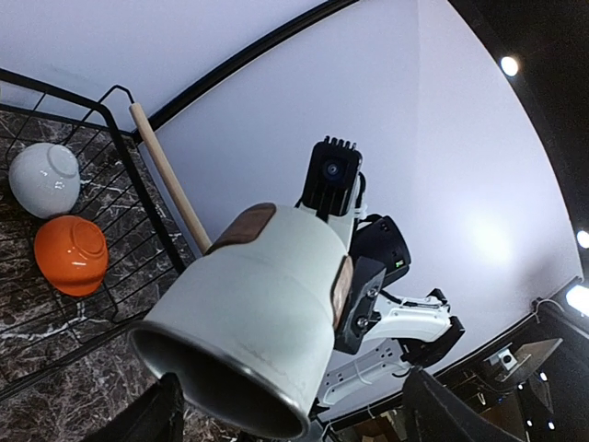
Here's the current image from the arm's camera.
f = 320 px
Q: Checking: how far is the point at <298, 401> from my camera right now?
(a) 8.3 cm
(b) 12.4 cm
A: a
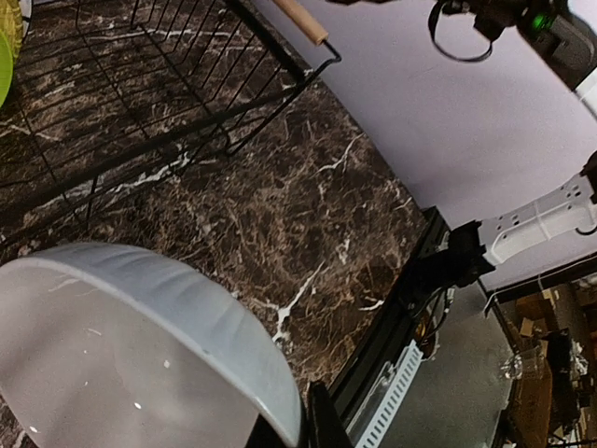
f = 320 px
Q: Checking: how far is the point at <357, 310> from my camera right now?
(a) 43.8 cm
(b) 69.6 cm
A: a
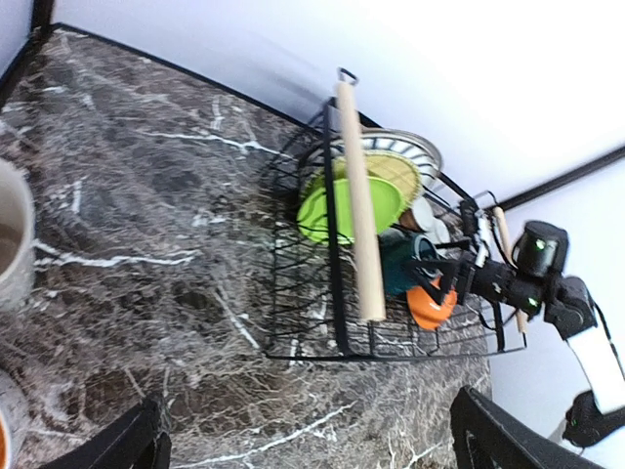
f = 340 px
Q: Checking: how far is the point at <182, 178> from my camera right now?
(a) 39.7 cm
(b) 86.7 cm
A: a
